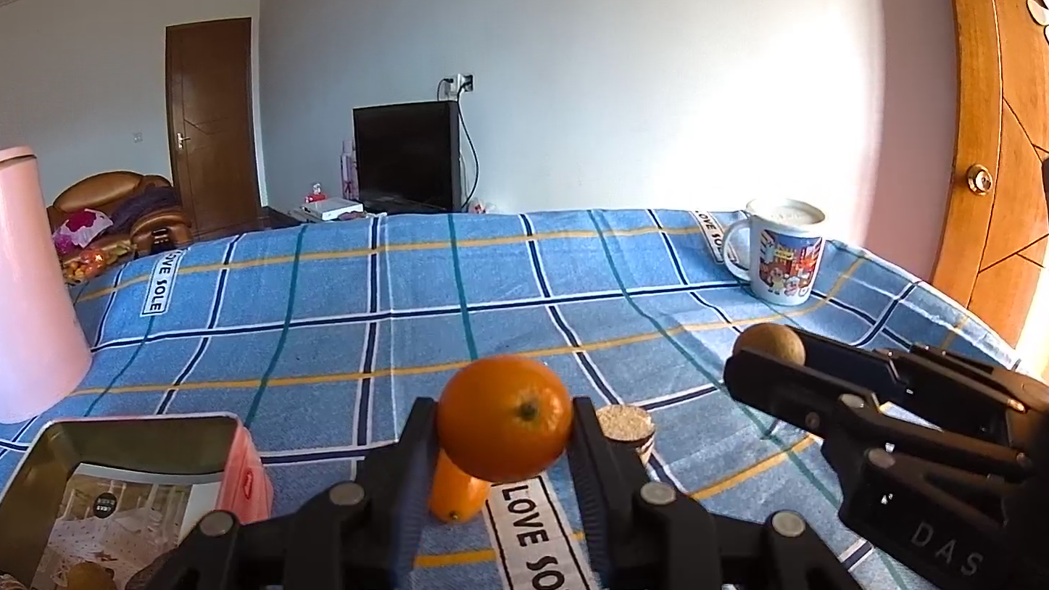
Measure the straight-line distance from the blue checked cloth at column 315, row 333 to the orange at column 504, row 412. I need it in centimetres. 29.0 centimeters or so.
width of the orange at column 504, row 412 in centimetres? Just about 3.2 centimeters.
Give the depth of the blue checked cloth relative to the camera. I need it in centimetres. Approximately 34.3 centimeters.
